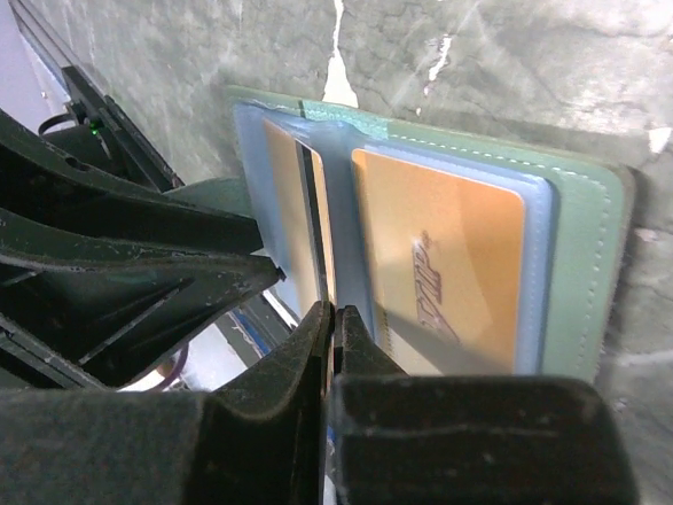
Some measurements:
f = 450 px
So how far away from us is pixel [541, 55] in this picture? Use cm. 8.3
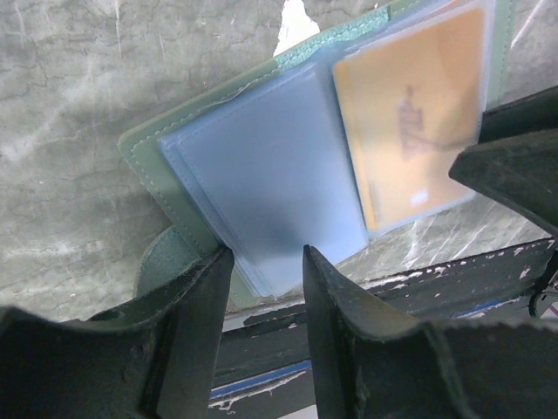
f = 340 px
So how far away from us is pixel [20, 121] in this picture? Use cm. 9.9
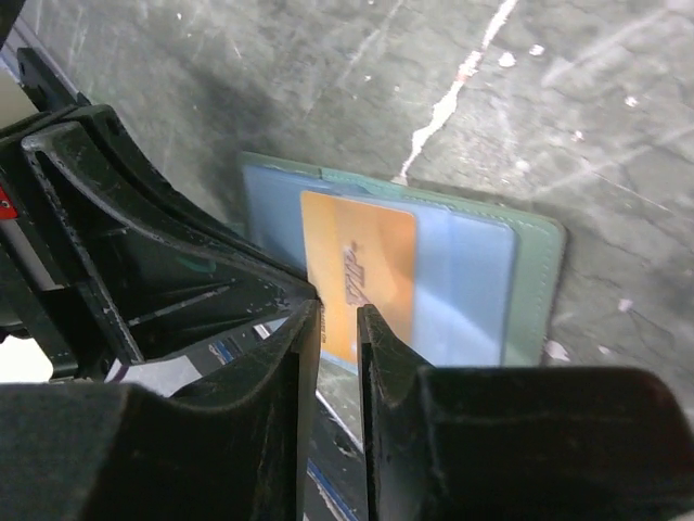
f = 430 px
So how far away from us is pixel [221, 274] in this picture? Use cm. 18.3
